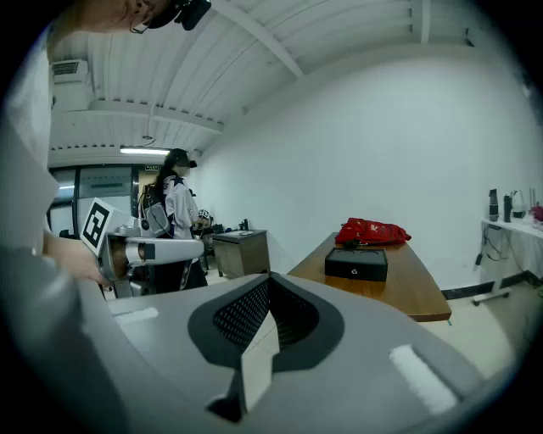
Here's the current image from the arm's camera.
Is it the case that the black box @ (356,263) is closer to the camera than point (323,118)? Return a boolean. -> True
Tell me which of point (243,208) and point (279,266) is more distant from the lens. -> That's point (243,208).
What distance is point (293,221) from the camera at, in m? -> That's 1.51 m.
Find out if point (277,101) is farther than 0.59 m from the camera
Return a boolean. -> True
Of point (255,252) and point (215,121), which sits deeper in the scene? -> That would be point (215,121).
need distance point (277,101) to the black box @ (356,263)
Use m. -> roughly 2.06 m
